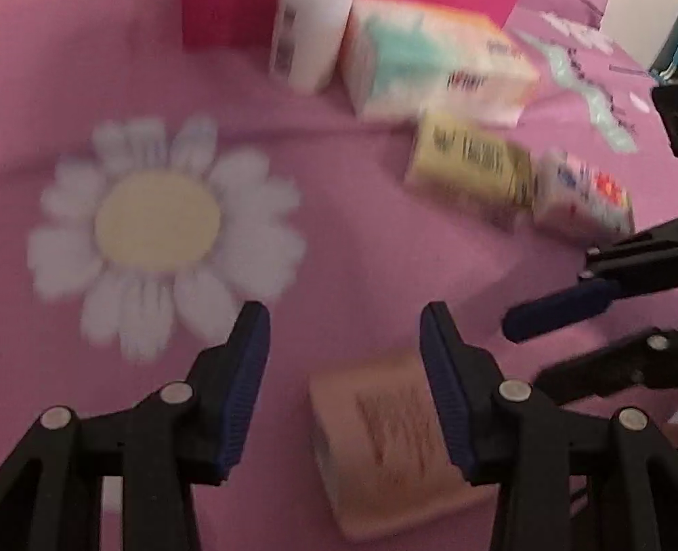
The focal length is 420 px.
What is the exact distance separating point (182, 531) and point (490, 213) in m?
0.220

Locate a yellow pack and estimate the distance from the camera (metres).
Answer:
[467, 165], 0.211 metres

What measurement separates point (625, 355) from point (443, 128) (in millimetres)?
160

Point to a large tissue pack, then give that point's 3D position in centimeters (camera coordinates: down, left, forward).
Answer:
(434,68), at (-11.6, -5.5, 21.1)

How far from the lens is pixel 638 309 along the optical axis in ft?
0.726

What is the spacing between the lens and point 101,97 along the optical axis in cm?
21.0

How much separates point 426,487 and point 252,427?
0.068 meters

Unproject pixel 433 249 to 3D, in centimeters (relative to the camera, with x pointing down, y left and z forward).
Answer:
(-1.3, -4.8, 21.0)

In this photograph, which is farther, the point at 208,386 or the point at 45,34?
the point at 45,34

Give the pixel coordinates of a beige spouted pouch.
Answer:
(387,450)

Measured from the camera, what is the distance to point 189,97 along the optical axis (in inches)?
8.85

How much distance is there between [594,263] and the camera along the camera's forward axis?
171 mm

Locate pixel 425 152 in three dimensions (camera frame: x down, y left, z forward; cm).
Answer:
(-6.4, -4.6, 21.0)

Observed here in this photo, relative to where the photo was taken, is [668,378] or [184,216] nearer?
[668,378]

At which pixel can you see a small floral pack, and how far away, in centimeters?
[583, 193], 22.0 centimeters

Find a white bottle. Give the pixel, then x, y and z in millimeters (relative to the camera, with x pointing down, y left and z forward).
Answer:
[315, 7], at (-146, 13, 195)

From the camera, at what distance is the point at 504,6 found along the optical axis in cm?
28.5

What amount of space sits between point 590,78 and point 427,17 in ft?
0.892

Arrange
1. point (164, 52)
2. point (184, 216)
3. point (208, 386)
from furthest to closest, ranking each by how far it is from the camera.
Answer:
point (164, 52), point (184, 216), point (208, 386)

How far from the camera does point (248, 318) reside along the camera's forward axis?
0.112 metres

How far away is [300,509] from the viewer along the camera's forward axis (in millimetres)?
141

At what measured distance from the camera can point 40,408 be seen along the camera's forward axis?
13.1 centimetres
